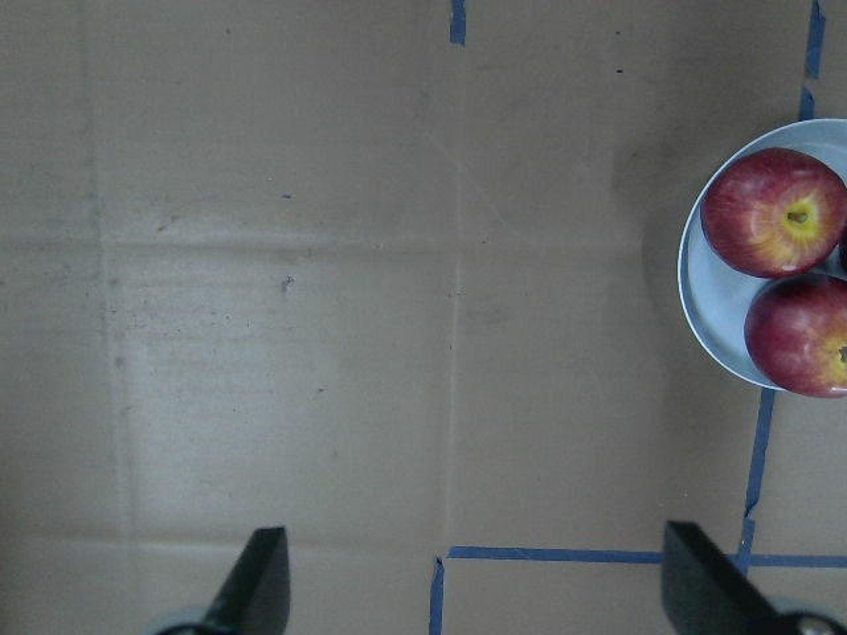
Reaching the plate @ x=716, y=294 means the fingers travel 7.4 in right, 1.9 in up and 10.9 in forward.
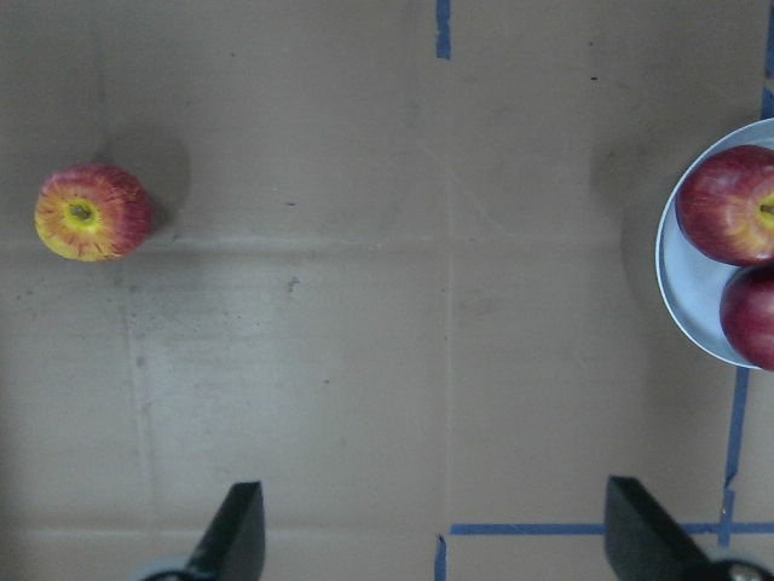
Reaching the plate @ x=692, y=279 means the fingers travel 8.4 in right, 1.6 in up and 10.6 in forward.
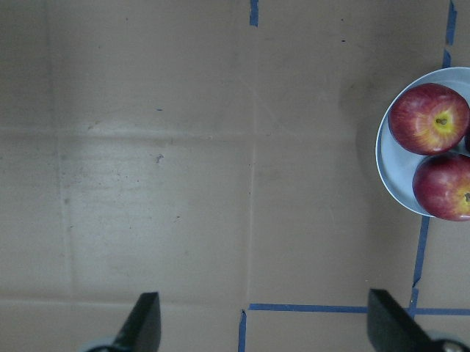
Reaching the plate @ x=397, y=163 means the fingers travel 7.4 in right, 1.9 in up and 10.9 in forward.
